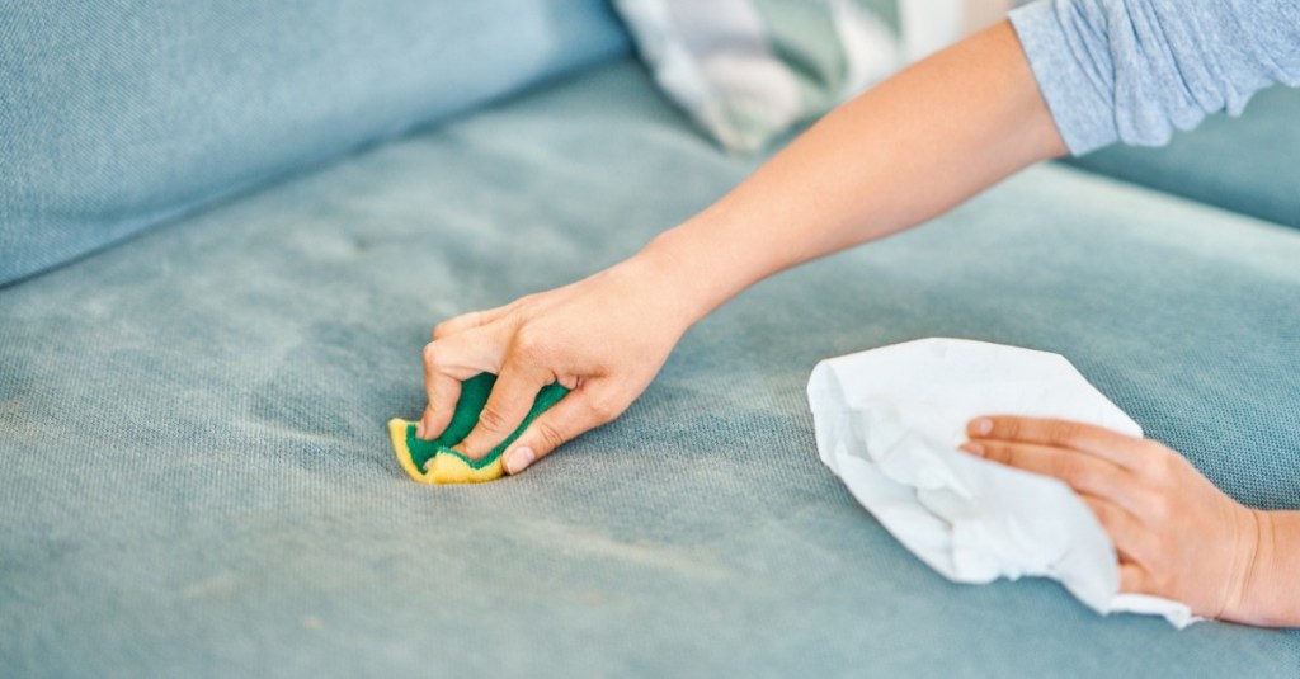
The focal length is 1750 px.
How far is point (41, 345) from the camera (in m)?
0.937
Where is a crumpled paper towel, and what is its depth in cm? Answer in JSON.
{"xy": [960, 489], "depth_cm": 79.1}
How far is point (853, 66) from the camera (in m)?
1.223
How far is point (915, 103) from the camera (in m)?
0.929
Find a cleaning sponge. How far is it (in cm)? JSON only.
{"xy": [456, 433], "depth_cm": 89.6}
